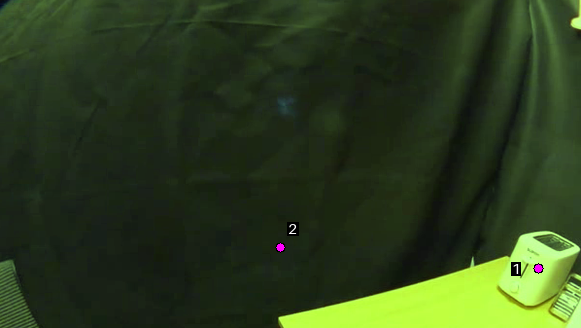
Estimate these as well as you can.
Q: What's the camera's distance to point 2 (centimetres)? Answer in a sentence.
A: It's roughly 66.8 centimetres from the lens.
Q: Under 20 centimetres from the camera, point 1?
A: Nope
